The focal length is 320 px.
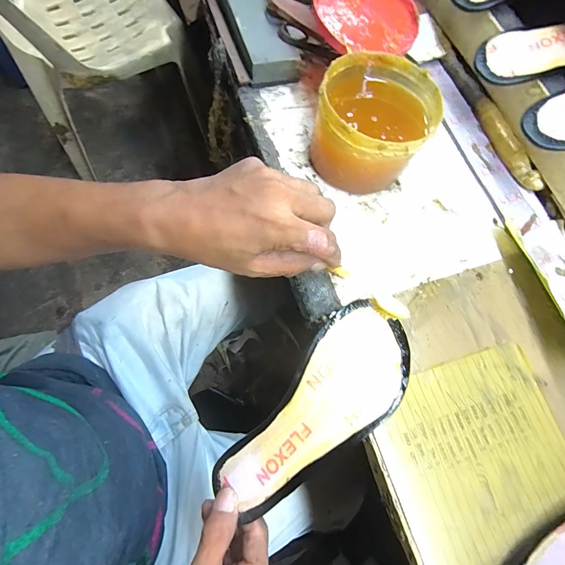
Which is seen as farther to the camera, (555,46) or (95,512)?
(555,46)

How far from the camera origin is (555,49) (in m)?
0.345

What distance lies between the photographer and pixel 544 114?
32.6 centimetres

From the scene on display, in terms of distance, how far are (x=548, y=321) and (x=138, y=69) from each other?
1009 mm

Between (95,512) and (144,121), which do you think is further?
(144,121)

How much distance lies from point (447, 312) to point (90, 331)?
449 millimetres

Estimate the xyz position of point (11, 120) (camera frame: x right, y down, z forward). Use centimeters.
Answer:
(-112.5, -67.4, 132.2)

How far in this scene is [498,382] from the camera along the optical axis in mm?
305

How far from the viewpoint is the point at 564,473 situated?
28.2cm

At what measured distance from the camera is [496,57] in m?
0.356

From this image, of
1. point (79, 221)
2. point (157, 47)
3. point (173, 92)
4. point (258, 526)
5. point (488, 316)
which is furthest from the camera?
point (173, 92)

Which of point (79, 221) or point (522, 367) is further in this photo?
point (522, 367)

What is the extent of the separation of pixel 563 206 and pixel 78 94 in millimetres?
1603

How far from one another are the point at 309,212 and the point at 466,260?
0.212 meters

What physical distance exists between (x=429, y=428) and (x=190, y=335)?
325 mm

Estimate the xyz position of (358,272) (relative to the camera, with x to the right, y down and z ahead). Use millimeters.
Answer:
(80, -11, 333)

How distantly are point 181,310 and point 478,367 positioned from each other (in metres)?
0.375

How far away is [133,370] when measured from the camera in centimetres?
43.3

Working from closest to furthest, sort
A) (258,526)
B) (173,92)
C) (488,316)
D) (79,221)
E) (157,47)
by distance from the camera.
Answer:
1. (79,221)
2. (258,526)
3. (488,316)
4. (157,47)
5. (173,92)

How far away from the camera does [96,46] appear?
846mm

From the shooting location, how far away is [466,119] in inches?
16.51

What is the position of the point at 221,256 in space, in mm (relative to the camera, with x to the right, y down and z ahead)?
(-46, -19, 239)

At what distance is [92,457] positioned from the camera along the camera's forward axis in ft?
1.004
